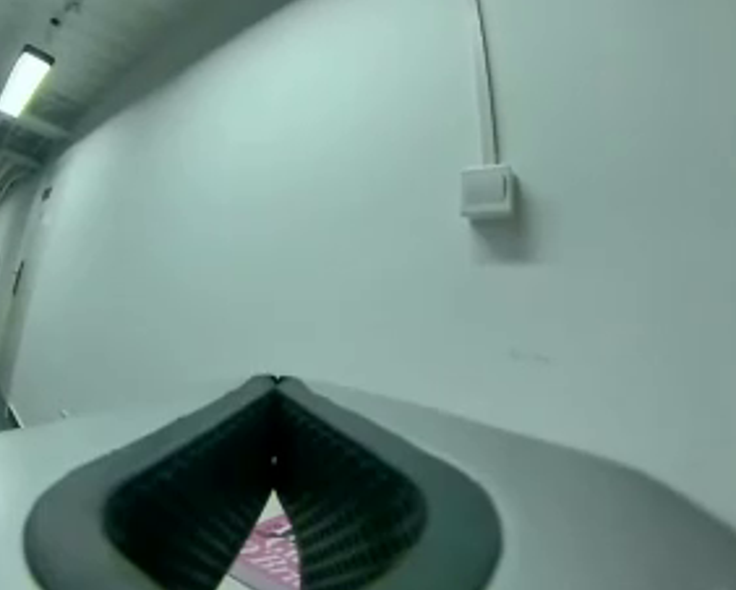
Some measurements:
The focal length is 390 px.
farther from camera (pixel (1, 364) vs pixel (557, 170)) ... Pixel (1, 364)
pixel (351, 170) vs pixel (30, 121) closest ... Pixel (351, 170)
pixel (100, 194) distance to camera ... 1.77 meters
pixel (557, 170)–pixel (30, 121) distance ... 3.76 meters
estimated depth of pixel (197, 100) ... 1.34 meters
